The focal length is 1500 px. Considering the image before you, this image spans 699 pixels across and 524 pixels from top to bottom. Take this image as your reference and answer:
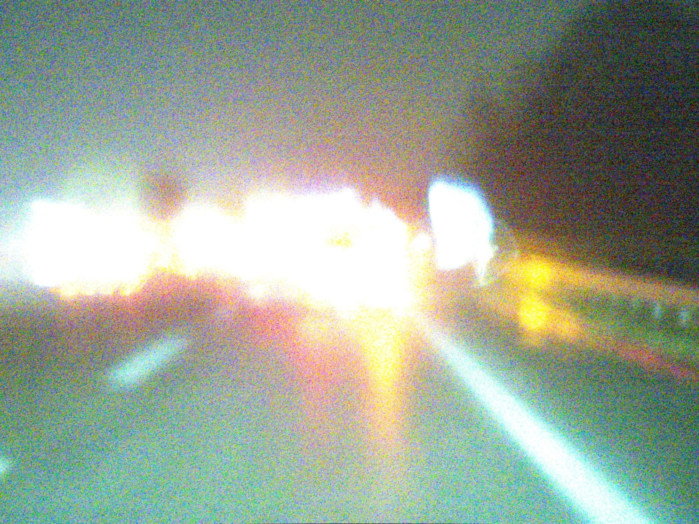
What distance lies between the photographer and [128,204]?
4988cm

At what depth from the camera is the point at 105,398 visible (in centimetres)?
1409

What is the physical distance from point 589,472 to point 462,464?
0.87 m

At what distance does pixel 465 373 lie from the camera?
16.9 meters

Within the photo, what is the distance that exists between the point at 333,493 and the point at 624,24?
45.0m

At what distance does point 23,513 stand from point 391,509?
6.65ft

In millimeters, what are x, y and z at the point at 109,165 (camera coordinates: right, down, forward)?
(-8010, -3188, 49935)

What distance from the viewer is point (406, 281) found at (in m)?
26.6

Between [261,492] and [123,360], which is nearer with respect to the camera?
[261,492]

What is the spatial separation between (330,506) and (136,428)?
3.43 metres

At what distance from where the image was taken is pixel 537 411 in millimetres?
13006

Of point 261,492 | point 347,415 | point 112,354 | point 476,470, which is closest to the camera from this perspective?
point 261,492

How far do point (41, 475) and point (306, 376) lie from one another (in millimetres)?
6963

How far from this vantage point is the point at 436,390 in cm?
1443

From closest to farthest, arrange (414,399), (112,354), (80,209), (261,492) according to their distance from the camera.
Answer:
(261,492)
(414,399)
(112,354)
(80,209)

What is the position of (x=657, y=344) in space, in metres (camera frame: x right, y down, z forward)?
(4.51, 1.20, 21.88)

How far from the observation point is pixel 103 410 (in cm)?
1283

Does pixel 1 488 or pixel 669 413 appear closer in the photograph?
pixel 1 488

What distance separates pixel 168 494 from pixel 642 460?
3.27 metres

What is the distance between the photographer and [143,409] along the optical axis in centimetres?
1308

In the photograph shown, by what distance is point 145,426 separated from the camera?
467 inches

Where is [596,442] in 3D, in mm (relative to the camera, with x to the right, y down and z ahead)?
(1843, 1341, 11174)

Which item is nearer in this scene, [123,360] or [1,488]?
[1,488]
